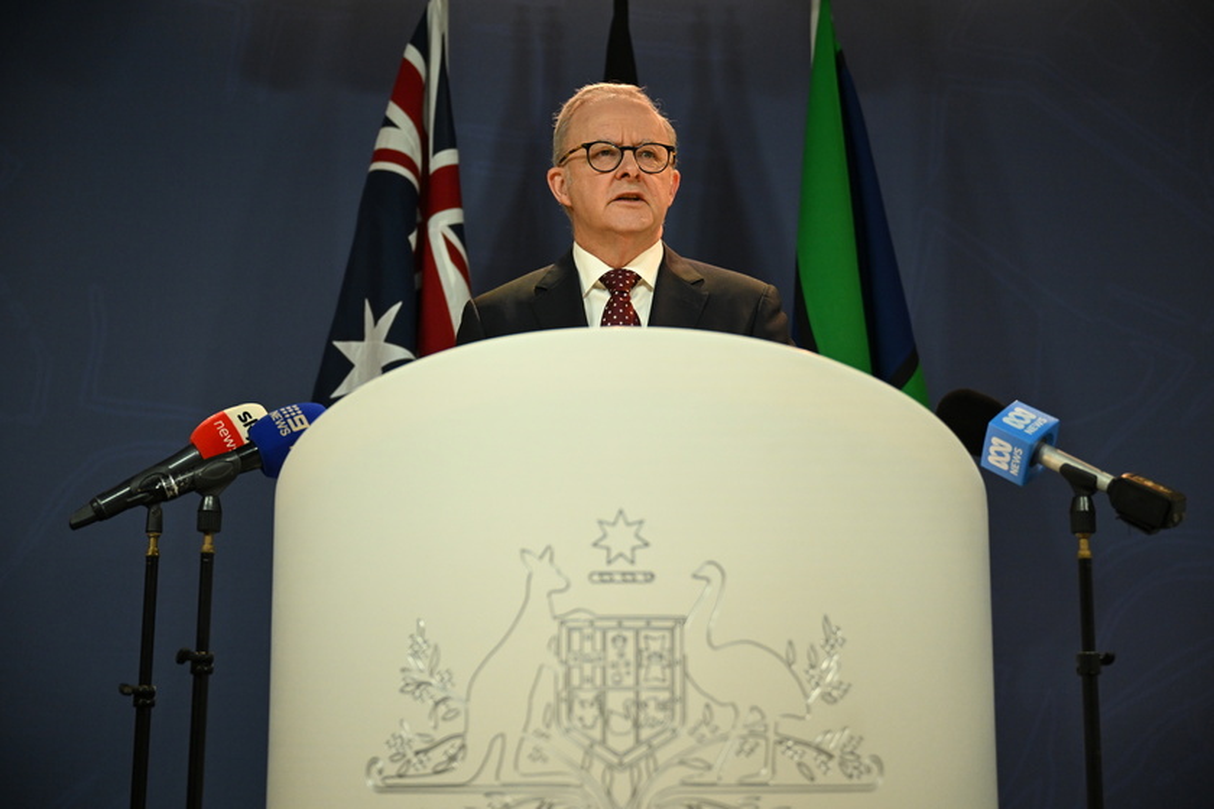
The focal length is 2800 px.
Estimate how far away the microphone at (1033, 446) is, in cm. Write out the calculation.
Edges: (939, 402), (1180, 522)
True size across the view: about 27.1 cm
Size in pixels = sqrt((1180 - 939)^2 + (522 - 402)^2) = 269 px
Depth = focal length * true size / size in pixels = 2800 * 27.1 / 269 = 282.1 cm
